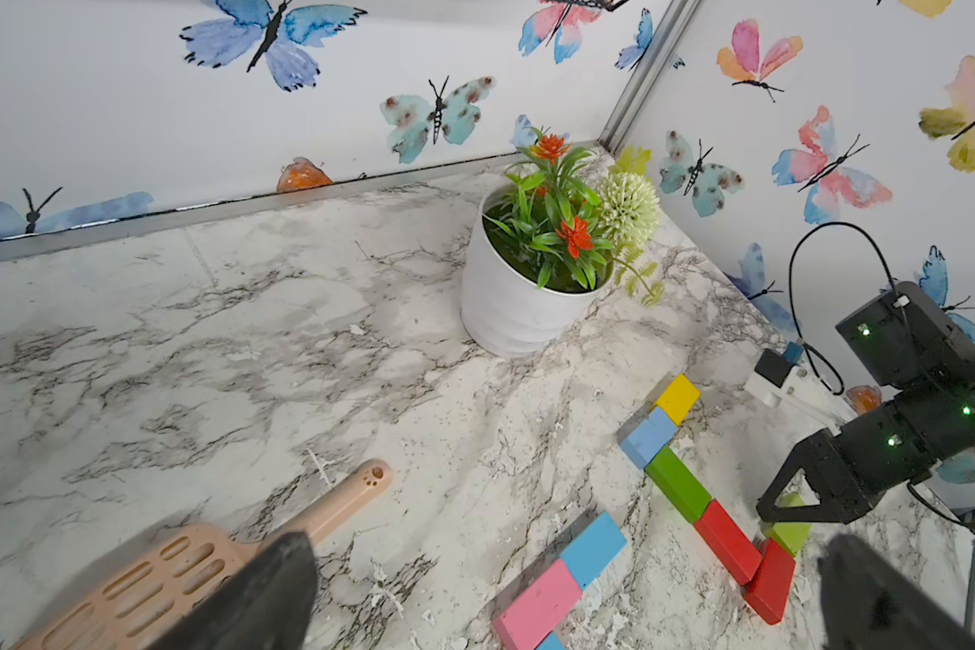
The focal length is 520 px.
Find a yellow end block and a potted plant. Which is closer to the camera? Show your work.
Yellow end block: pixel (683, 393), depth ≈ 55.1 cm
Potted plant: pixel (565, 223), depth ≈ 39.7 cm
Compare the depths: 39.7 < 55.1
Answer: potted plant
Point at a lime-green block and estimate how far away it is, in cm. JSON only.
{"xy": [667, 470], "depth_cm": 47.6}
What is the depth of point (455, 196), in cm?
61.5
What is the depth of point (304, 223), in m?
0.491
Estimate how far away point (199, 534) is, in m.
0.291
